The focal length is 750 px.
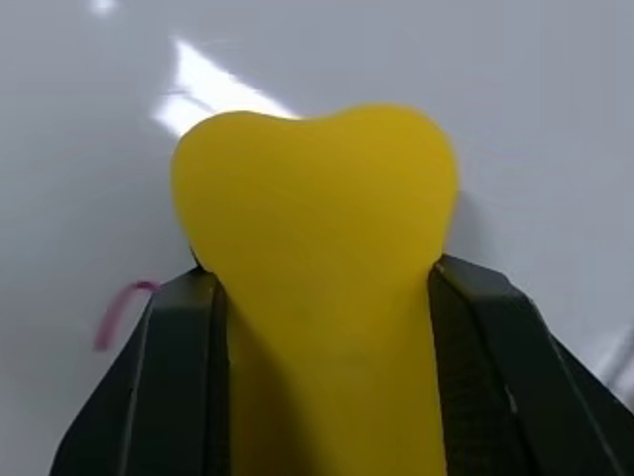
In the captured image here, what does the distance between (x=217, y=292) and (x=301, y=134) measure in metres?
0.024

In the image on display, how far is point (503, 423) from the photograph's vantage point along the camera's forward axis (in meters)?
0.071

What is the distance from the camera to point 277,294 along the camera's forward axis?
0.316 ft

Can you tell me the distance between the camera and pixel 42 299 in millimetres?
122

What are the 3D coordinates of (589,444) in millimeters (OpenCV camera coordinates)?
(23, 18, 68)

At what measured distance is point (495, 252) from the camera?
0.386 ft

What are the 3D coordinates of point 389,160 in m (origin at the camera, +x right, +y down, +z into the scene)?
(0.009, -0.010, 0.100)

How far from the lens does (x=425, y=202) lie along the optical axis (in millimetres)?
100

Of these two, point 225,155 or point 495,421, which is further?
point 225,155

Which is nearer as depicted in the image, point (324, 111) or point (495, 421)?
point (495, 421)

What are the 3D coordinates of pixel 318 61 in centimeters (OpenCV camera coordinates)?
(0.0, -3.0, 12.6)

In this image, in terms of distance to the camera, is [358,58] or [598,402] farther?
[358,58]

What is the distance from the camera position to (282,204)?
3.87 inches

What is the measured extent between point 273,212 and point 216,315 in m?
0.018

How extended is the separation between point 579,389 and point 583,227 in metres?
0.049

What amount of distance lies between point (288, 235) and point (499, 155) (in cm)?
4.1

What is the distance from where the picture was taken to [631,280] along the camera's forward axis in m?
0.114

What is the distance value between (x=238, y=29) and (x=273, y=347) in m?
0.061

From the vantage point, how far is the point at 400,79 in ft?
0.407

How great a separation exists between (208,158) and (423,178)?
0.029 meters

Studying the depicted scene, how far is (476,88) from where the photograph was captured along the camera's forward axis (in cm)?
12.2
